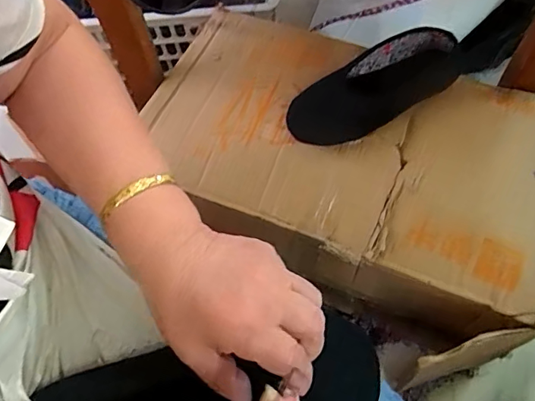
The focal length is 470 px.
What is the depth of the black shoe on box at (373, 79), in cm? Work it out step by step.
Edges: (292, 136), (456, 38)
Actual size ≈ 25.0 cm
Apparent size = √((456 − 292)² + (136 − 38)²) = 191 px
Depth = focal length × actual size ÷ apparent size = 470 × 25.0 ÷ 191 = 61.5 cm
